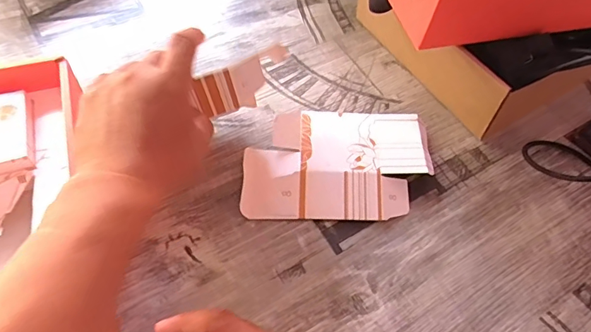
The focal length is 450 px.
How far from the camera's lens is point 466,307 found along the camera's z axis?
0.41 m

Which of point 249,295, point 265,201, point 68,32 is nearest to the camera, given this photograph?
point 249,295

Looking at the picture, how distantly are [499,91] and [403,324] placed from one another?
0.833 ft

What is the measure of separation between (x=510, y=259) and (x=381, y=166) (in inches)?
6.26

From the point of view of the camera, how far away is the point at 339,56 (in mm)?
591

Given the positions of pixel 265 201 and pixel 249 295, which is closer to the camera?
pixel 249 295

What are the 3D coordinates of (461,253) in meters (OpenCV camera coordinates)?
(0.166, 0.087, 0.439)

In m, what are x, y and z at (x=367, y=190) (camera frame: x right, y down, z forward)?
(0.075, 0.025, 0.462)

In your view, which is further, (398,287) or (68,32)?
(68,32)

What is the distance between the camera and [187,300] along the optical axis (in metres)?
0.41

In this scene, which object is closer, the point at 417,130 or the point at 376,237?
the point at 376,237

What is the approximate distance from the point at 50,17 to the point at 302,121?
0.37 meters

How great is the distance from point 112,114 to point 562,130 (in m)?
0.49

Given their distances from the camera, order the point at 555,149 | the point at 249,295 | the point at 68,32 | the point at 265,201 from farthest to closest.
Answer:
1. the point at 68,32
2. the point at 555,149
3. the point at 265,201
4. the point at 249,295

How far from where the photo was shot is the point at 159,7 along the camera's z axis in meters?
0.64

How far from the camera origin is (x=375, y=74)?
0.57 m

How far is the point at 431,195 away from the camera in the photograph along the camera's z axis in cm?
47.4

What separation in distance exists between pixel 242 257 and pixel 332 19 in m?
0.37

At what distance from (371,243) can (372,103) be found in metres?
0.18

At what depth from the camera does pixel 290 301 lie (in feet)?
1.35

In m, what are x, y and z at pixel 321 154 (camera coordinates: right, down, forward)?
(0.028, -0.012, 0.480)

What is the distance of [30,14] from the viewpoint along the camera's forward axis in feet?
2.06

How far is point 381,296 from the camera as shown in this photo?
41.3 cm
